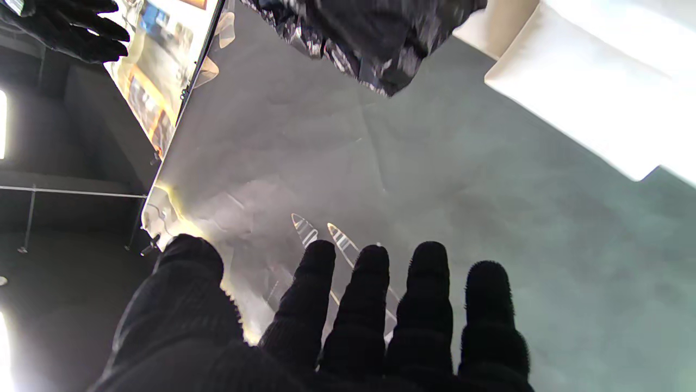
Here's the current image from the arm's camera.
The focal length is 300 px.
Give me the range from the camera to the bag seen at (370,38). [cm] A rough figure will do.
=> Around 17 centimeters.
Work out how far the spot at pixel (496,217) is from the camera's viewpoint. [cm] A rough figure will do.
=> Close to 56 centimeters.
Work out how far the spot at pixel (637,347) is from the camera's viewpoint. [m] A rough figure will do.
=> The spot at pixel (637,347) sits about 0.45 meters away.
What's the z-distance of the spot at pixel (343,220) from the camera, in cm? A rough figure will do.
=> Maybe 74 centimeters.
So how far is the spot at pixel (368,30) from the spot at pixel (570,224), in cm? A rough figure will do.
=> Approximately 52 centimeters.
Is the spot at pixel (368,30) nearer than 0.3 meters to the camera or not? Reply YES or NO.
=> YES
